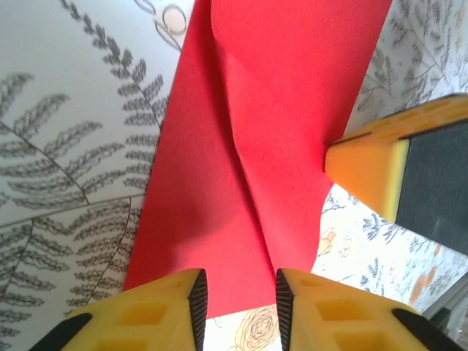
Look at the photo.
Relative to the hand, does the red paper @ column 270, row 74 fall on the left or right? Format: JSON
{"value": "right"}
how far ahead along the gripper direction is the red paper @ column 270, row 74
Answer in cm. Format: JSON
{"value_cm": 4.4}
